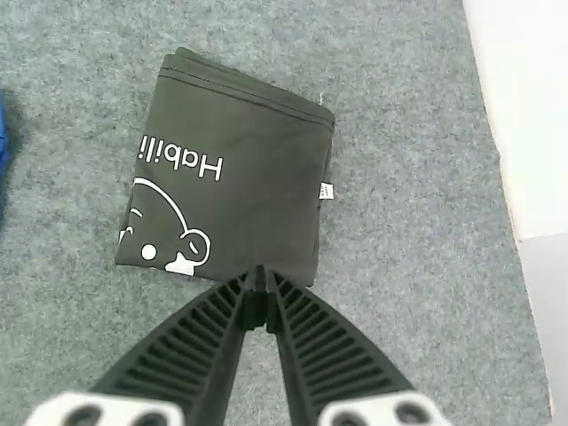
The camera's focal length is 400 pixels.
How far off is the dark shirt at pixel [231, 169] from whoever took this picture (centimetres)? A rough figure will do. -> 33
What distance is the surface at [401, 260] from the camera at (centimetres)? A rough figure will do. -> 40
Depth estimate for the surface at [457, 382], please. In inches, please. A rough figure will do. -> 16
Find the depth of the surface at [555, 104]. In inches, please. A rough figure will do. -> 16
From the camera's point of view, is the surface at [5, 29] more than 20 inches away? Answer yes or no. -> No.
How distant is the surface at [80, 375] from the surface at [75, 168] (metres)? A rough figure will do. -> 0.15
